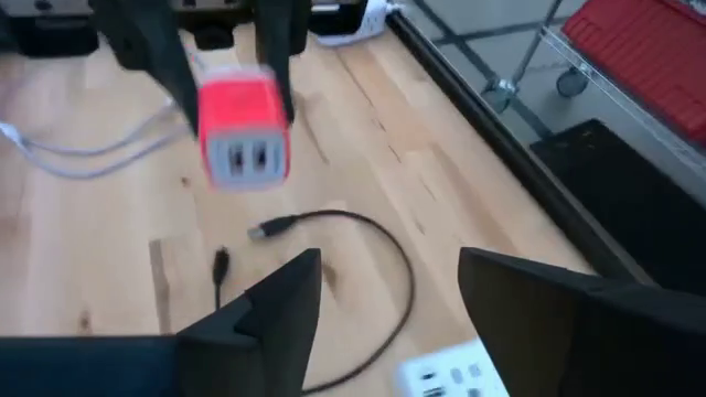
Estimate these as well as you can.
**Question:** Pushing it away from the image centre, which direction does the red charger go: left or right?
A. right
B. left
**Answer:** B

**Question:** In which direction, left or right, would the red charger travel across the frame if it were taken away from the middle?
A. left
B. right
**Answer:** A

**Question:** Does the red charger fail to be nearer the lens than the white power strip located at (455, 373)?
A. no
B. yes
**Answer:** A

